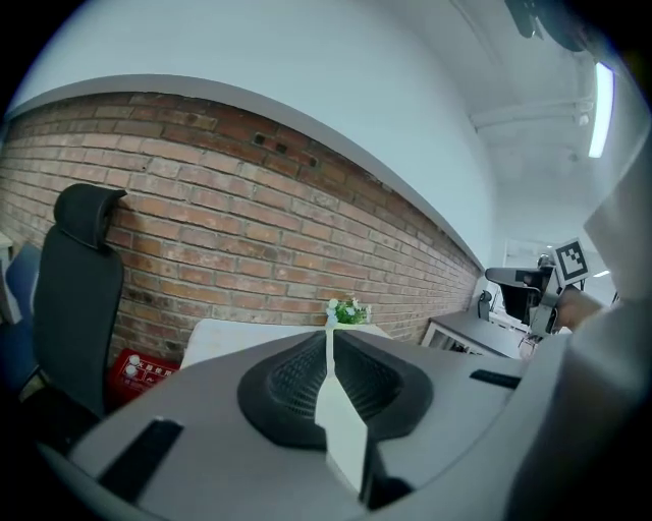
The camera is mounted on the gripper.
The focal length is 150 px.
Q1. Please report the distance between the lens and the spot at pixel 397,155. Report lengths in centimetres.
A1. Close to 48.5cm.

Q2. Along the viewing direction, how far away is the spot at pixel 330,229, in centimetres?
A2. I'd say 57.5cm.

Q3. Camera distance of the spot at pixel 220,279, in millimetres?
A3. About 430mm from the camera.

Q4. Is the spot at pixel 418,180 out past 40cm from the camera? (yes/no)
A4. Yes

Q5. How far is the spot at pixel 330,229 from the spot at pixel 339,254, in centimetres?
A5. Roughly 10.9cm.

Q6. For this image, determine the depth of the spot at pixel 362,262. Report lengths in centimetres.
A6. I'd say 67.2cm.

